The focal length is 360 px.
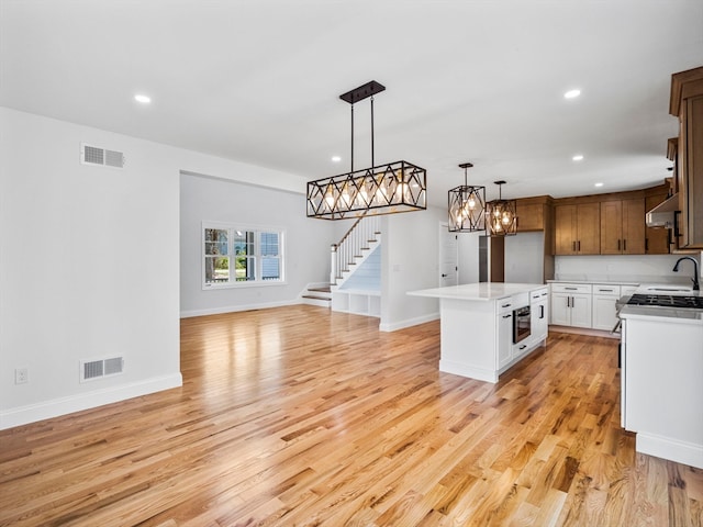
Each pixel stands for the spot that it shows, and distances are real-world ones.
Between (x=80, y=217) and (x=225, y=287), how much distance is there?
5.67 meters

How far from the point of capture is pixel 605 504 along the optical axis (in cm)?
192

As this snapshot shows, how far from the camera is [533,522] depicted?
1.80 meters

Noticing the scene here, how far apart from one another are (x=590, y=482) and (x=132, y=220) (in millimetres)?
4078

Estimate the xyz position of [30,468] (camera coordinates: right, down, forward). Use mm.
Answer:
(-2028, 1293, 2289)

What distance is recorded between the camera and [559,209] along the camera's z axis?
6844 millimetres

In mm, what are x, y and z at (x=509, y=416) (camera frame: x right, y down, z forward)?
(1301, 1265, 2992)

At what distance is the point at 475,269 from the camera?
928cm

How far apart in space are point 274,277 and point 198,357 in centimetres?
512

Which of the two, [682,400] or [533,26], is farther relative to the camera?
[682,400]

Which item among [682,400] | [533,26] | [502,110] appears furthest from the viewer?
[502,110]

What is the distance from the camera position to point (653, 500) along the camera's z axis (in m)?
1.96

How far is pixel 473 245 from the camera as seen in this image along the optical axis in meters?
9.26

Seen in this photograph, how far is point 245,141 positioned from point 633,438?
404 centimetres

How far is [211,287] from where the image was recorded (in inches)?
334

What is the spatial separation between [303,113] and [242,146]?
43.2 inches

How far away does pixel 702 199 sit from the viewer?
2.20m

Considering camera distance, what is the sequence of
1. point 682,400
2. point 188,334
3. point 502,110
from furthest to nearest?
1. point 188,334
2. point 502,110
3. point 682,400

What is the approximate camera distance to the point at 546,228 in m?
6.58

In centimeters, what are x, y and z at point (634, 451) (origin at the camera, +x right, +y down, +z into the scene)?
(191, 127, 244)

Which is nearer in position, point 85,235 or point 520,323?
point 85,235

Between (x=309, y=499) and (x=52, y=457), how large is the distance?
5.98ft
